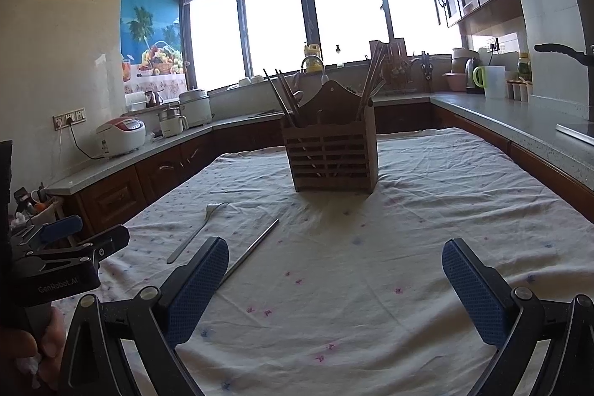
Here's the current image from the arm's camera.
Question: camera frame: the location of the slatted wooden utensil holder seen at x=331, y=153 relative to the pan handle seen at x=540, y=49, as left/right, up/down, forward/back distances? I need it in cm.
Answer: Left 55.4 cm, down 28.7 cm and back 5.3 cm.

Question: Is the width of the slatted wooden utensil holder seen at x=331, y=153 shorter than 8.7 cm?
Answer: No.

